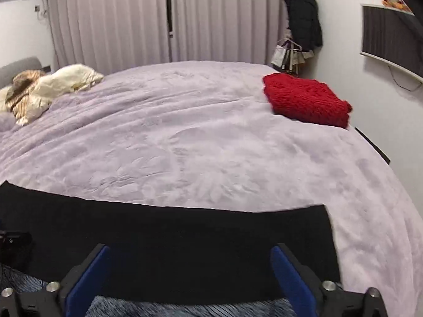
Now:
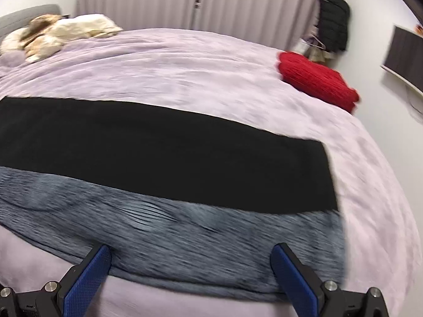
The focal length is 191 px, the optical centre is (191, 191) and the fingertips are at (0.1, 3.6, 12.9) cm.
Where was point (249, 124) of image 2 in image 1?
[251, 204]
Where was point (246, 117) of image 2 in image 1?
[247, 186]
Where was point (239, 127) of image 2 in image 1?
[244, 215]
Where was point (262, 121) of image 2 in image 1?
[263, 187]
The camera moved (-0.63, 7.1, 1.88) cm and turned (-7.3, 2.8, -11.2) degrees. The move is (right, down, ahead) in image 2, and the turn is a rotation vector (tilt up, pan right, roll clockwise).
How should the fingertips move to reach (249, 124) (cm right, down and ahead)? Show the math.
Same point in image 1: (251, 204)
Lens distortion: too large to triangulate
Depth ~ 21.7 cm
Right of the camera ~ 7.2 cm
Down from the camera ~ -8.2 cm
From the fingertips = (right, down, depth) - fingertips = (7.2, -8.2, 21.7) - (0.1, 3.6, 12.9) = (7.1, -11.8, 8.8) cm
Would closing now pinch that exact spot? no
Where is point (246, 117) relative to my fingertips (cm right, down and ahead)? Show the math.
Same point in image 1: (247, 186)
Lens distortion: too large to triangulate
Depth ~ 22.9 cm
Right of the camera ~ 7.2 cm
Down from the camera ~ -9.7 cm
From the fingertips = (right, down, depth) - fingertips = (7.2, -9.7, 22.9) - (0.1, 3.6, 12.9) = (7.1, -13.3, 10.0) cm
Would closing now pinch that exact spot? no
